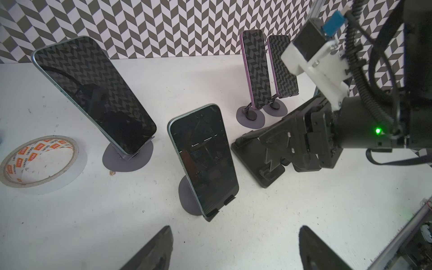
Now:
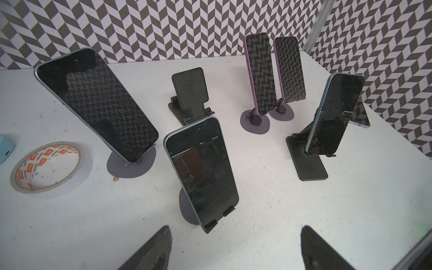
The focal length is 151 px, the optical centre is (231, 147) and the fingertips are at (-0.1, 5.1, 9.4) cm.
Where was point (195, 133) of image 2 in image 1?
[198, 120]
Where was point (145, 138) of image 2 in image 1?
[143, 129]
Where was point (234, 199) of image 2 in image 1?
[234, 189]
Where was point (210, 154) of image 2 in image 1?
[212, 143]
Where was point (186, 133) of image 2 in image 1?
[189, 118]
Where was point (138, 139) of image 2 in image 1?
[136, 131]
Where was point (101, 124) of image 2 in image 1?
[99, 112]
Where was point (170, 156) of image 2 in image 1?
[173, 142]
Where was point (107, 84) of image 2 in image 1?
[107, 69]
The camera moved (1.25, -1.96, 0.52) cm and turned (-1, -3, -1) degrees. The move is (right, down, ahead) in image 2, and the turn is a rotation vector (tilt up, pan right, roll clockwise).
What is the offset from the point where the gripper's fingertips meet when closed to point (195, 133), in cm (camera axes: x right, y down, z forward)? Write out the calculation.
Same point in image 1: (198, 120)
Lens distortion: small
With the camera's turn undone = (198, 120) rotated by (1, 3, 1) degrees = (207, 117)
Parallax in y = 117 − 133 = -16 px
Pixels from centre = 117 − 147 = -30 px
Depth = (focal length × move down − pixels from centre × move ahead) / parallax = (151 × (-1.96) − (-30) × 0.52) / (-16) = (-295.96 − (-15.6)) / (-16) = -280.36 / (-16) = 17.5 cm
Right of the camera ≈ -4.3 cm
Down from the camera ≈ -1.4 cm
From the fingertips = (right, down, depth) − fingertips = (-4.3, -1.4, 17.5) − (-0.1, 5.1, 9.4) = (-4.2, -6.5, 8.1) cm
Would closing now pinch that exact spot? no
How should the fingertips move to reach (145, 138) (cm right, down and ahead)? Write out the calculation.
Same point in image 1: (143, 129)
Lens distortion: small, but non-square pixels can throw off triangulation
Estimated depth ≈ 26.8 cm
Right of the camera ≈ -15.5 cm
Down from the camera ≈ -1.5 cm
From the fingertips = (right, down, depth) − fingertips = (-15.5, -1.5, 26.8) − (-0.1, 5.1, 9.4) = (-15.4, -6.6, 17.4) cm
Would closing now pinch that exact spot? no
